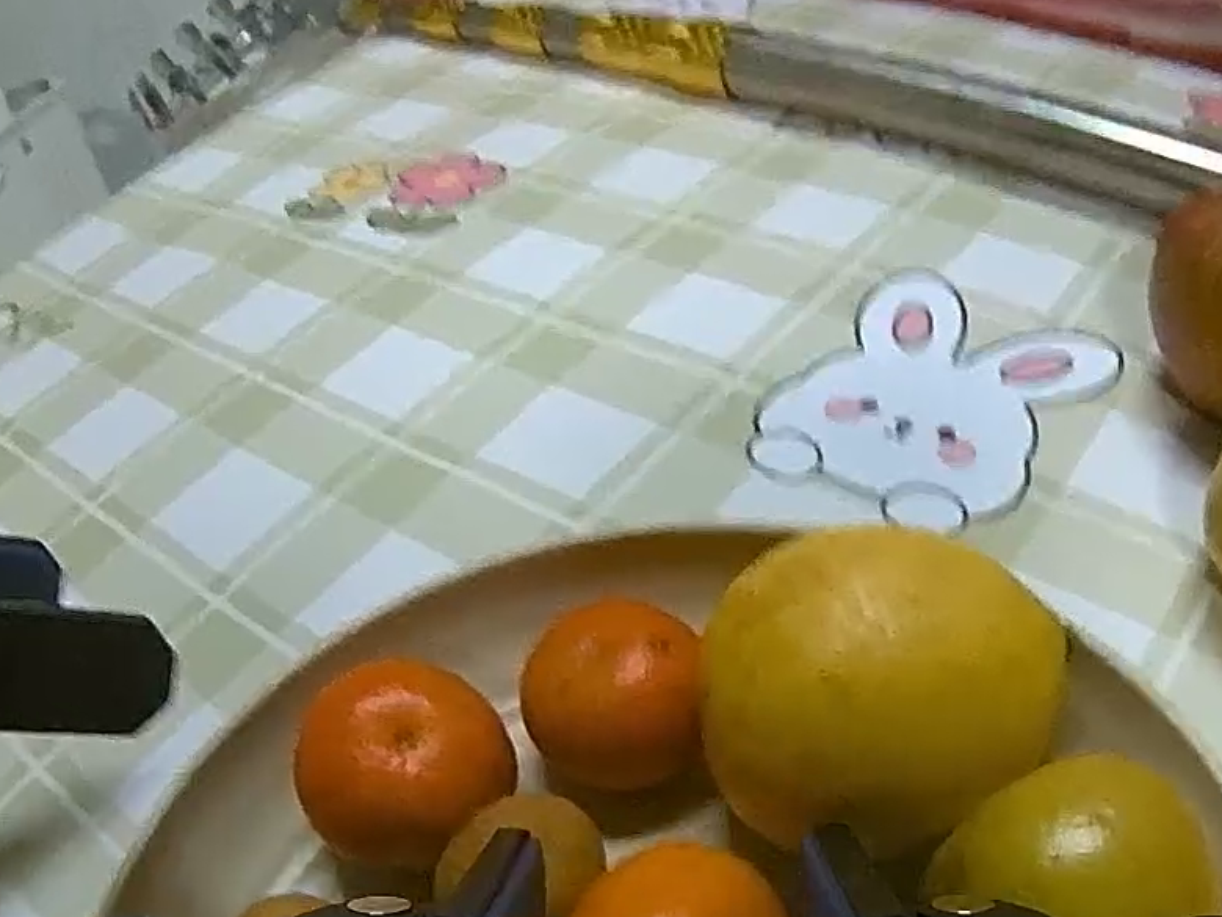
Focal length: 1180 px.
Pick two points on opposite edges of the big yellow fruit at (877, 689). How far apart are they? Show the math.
True size: about 5.6 cm
Opposite edges: (707, 678), (1062, 702)
Apparent size = sqrt((1062 - 707)^2 + (702 - 678)^2) = 356 px
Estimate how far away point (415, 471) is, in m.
0.296
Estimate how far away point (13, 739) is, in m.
0.249
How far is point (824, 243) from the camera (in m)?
0.346
